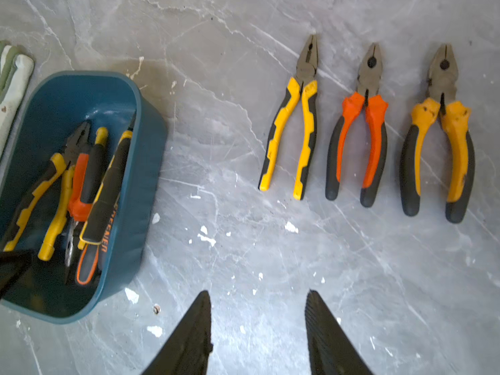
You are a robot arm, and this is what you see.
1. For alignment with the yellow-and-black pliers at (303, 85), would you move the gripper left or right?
Hmm, right.
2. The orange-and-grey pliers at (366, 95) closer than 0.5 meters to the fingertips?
yes
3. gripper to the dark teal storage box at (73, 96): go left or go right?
My answer: left.
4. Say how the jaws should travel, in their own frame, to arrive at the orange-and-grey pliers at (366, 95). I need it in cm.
Move the gripper 12.0 centimeters to the right, 5.0 centimeters up and 19.4 centimeters forward.
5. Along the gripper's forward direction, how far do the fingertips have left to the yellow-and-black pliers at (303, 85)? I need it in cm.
20.9 centimeters along the approach axis.
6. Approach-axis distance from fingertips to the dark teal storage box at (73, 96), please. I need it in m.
Roughly 0.237 meters ahead of the tips.
